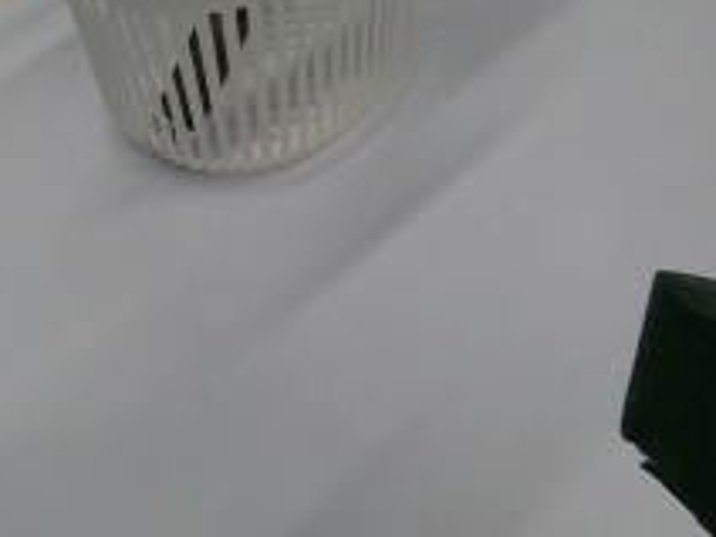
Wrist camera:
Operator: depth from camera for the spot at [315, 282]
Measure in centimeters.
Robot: I'd say 25 cm.
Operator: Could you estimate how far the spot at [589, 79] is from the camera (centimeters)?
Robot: I'd estimate 31 cm.
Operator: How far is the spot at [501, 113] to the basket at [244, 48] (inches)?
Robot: Best guess: 5 in.
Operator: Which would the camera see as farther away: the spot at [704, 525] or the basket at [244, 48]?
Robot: The basket at [244, 48] lies farther out.
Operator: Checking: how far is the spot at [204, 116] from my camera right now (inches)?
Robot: The camera is 10 in from the spot at [204, 116].
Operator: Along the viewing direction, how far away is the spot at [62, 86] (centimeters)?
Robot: Its depth is about 29 cm.
